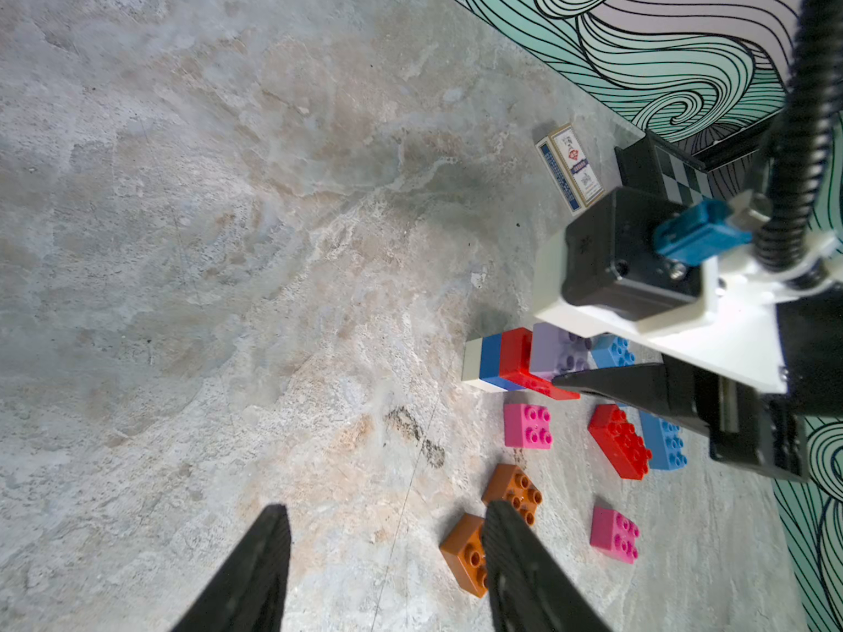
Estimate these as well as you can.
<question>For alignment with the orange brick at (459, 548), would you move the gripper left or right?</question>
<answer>Right.</answer>
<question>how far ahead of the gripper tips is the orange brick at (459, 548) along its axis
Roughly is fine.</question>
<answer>3 in.</answer>
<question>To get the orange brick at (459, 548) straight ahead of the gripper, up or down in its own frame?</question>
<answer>Down.</answer>
